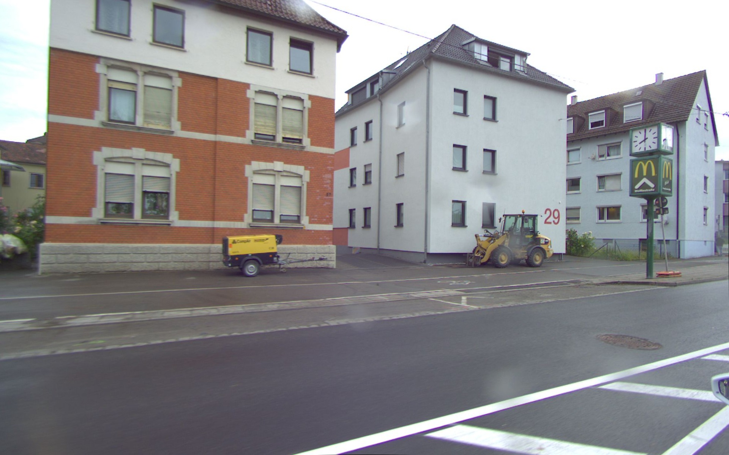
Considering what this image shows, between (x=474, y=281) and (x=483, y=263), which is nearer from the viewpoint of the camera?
(x=474, y=281)

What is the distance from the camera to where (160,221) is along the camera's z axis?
44.1 feet

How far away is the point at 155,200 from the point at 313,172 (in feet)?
19.9

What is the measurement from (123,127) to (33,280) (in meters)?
5.44

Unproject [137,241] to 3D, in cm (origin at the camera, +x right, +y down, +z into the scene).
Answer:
(-811, 38, 1320)

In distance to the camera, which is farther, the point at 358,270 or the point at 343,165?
the point at 343,165

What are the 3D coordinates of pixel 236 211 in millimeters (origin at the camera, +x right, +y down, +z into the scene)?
(-5081, -722, 14557)

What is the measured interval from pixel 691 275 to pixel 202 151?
1842cm

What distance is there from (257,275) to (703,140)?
131 feet

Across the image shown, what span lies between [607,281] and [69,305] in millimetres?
15325

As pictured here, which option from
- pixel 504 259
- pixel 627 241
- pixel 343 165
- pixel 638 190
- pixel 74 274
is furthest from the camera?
pixel 627 241

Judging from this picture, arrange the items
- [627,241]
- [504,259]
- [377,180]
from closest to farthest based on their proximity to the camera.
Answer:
[504,259] < [377,180] < [627,241]

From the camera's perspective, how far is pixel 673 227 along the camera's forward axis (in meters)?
28.4

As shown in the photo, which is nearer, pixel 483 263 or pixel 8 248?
pixel 8 248

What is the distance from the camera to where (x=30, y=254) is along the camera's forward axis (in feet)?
44.9

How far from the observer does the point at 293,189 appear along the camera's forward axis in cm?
1573

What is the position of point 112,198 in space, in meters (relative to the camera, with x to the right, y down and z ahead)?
(-8.88, -1.08, 13.05)

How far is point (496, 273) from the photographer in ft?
48.8

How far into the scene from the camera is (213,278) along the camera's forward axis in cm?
1211

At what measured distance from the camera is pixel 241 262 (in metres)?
12.6

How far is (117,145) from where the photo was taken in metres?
12.9

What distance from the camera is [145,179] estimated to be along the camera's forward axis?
13.5 metres

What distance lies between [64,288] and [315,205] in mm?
8740
